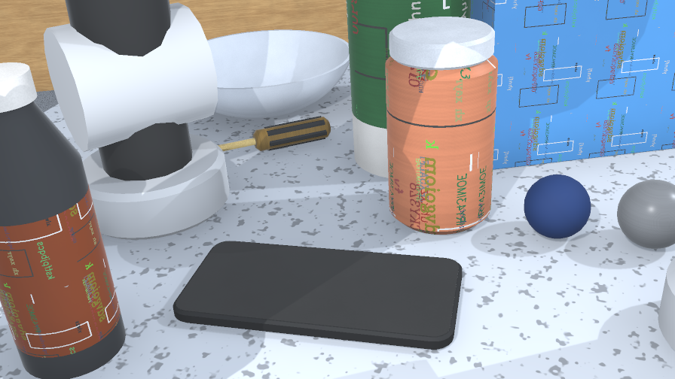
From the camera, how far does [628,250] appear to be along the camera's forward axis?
43.1cm

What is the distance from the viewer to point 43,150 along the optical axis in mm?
317

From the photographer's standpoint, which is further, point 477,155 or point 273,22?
point 273,22

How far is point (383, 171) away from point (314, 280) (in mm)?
147

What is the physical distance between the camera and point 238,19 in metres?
2.82

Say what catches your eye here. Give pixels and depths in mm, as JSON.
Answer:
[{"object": "phone", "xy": [325, 294], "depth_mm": 396}, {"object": "jar", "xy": [441, 122], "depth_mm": 416}, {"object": "bowl", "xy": [276, 67], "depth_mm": 730}, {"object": "screwdriver", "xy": [285, 134], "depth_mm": 580}]

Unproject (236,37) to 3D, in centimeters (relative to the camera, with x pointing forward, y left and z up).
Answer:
(73.1, 10.3, 15.5)

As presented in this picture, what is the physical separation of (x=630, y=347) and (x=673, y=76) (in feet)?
0.81

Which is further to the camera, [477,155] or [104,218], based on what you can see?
[104,218]

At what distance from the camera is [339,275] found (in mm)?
412

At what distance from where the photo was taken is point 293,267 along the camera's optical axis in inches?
16.60

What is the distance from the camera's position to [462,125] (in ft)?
1.37

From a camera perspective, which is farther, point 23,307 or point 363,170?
point 363,170

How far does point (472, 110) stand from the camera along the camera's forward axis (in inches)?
16.35

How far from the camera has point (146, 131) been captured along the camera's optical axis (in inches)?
18.12

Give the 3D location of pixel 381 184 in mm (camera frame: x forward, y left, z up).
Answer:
(524, -32, 4)

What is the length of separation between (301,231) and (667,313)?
8.83 inches

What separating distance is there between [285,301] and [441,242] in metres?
0.11
